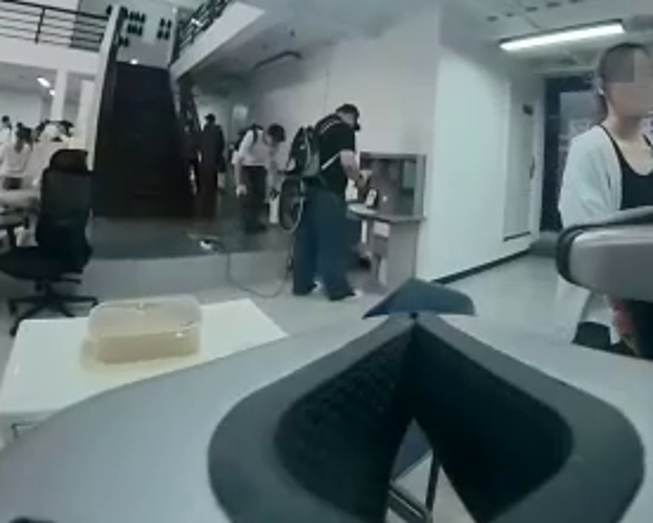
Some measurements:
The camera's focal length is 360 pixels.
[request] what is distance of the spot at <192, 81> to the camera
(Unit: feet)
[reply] 19.0ft
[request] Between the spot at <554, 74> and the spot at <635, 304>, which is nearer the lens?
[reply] the spot at <635, 304>
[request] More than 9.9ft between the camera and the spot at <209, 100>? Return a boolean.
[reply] true
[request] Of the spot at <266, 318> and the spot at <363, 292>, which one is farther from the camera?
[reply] the spot at <363, 292>
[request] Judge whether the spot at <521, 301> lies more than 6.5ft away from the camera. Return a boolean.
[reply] true
